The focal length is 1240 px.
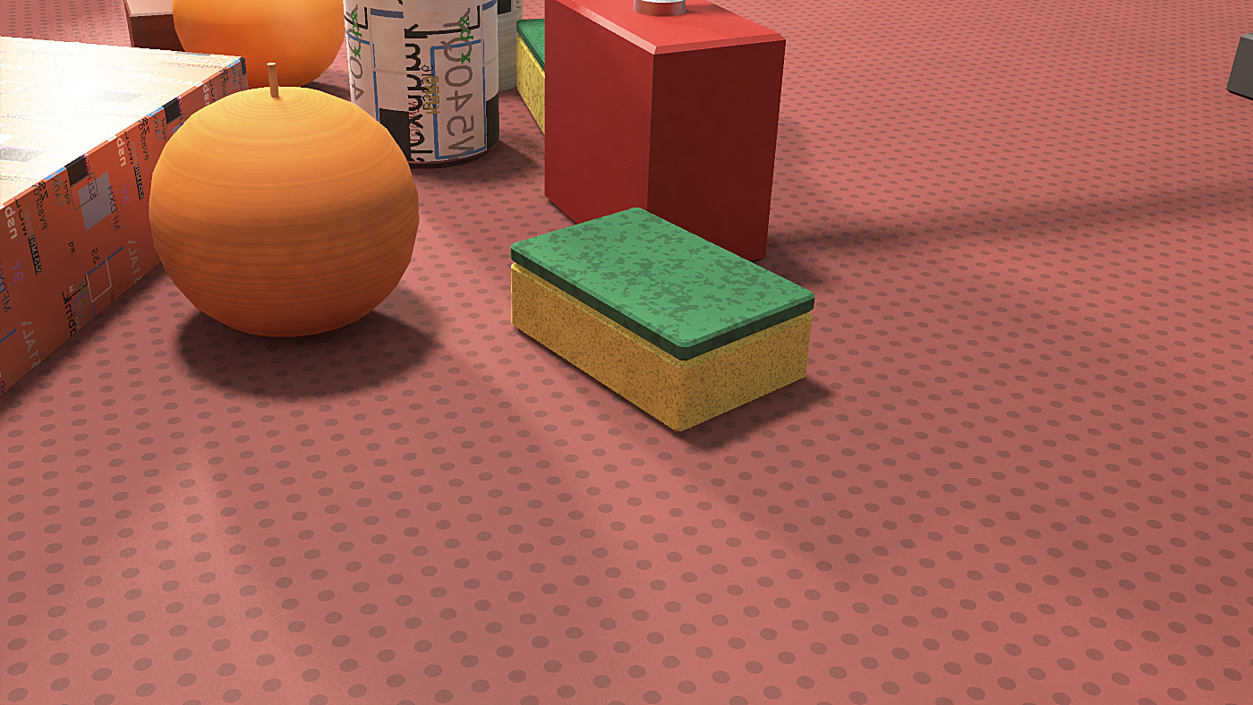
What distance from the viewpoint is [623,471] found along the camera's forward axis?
349mm

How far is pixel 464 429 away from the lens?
0.36 m

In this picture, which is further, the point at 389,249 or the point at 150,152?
the point at 150,152

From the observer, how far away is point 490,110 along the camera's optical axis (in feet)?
1.81

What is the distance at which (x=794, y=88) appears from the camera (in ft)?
2.20

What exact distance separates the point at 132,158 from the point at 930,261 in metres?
0.29

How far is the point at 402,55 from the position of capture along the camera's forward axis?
0.52 metres

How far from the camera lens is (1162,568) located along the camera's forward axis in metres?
0.32

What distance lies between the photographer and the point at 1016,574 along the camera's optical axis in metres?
0.31

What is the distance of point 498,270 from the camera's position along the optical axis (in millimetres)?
460

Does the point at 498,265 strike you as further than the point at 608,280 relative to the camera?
Yes

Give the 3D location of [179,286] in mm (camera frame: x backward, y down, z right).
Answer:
(-386, -20, -139)

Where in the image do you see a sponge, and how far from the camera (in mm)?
(661, 315), 365 mm

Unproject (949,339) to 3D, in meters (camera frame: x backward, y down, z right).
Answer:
(-0.424, -0.004, 0.110)

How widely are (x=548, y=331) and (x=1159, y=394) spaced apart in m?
0.20

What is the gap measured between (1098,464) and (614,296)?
0.15 m

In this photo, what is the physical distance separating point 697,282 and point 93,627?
0.641 feet

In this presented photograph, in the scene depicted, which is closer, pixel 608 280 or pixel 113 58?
pixel 608 280
